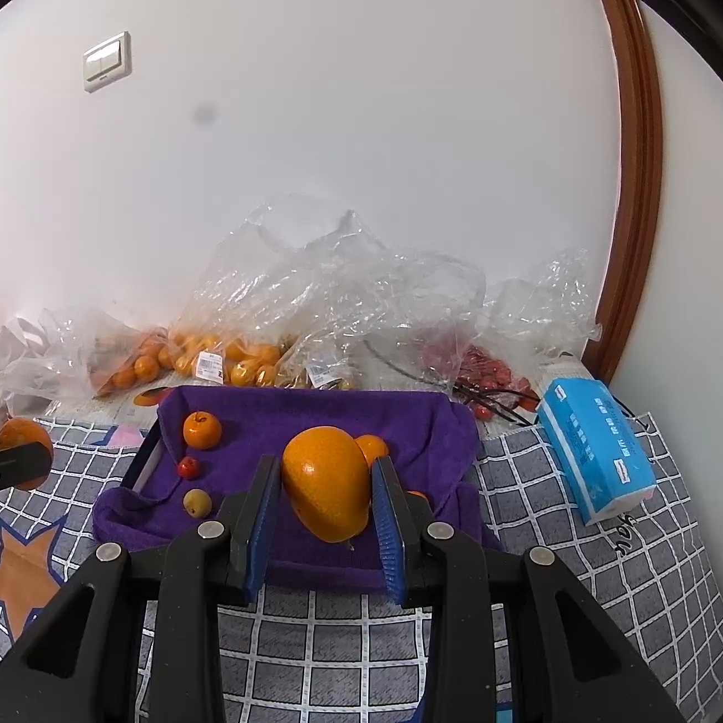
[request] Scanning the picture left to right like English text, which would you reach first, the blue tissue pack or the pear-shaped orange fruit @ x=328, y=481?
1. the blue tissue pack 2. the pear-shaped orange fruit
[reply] 2
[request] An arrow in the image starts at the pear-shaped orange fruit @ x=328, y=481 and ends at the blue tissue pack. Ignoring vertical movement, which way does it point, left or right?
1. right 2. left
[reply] 1
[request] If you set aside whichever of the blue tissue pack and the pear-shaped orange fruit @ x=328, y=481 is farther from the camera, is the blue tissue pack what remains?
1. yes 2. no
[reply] 2
